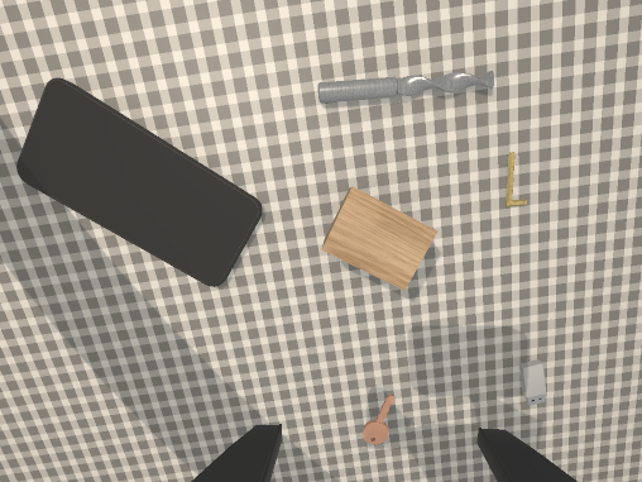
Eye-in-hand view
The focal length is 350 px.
Q1. Robot: what's my move to the phone in my own frame, on all axes in millimetres? Tell me briefly.
A1. 153 mm left, 81 mm up and 149 mm forward.

Q2. Along the direction of approach, how far does the key at (378, 425) lie ahead of the tips in millimetres? Tell me briefly.
A2. Roughly 163 mm.

Q3. How far vertically does the hex key at (509, 185) sit from the gripper's forward line, in the gripper's own frame in millimetres? Answer in a sentence.
A3. Moving 80 mm up aligns it.

Q4. With respect to the TCP, which is closer, pixel (63, 76) or the drill bit? Answer in a sentence.
A4. The drill bit is closer.

